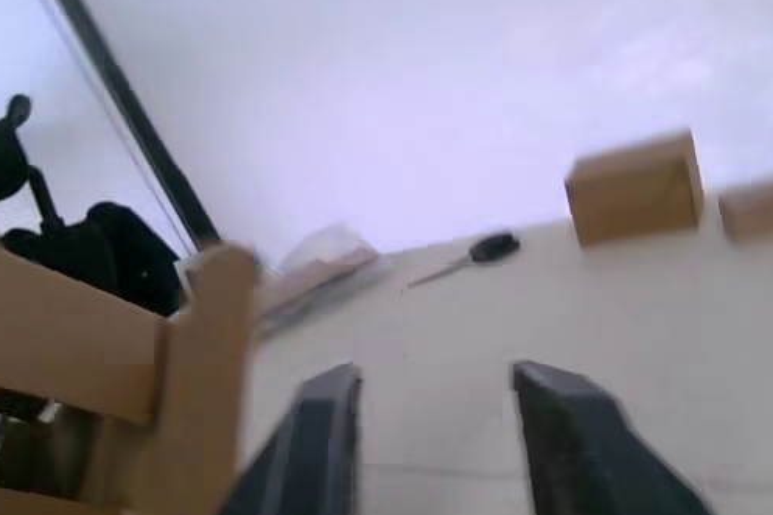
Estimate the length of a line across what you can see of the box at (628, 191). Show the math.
Actual span ≈ 10.3 cm
Opposite edges: (570, 203), (698, 178)
Span in pixels = √((698 - 570)² + (203 - 178)²) = 130 px
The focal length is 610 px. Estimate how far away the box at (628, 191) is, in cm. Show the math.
Depth = focal length × actual span / span in pixels = 610 × 10.3 / 130 = 48.3 cm
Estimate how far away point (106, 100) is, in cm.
100.1
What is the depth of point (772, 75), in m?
0.547
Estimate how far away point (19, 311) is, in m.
0.164
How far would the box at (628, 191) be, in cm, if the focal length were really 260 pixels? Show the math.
Depth = focal length × actual span / span in pixels = 260 × 10.3 / 130 = 20.6 cm
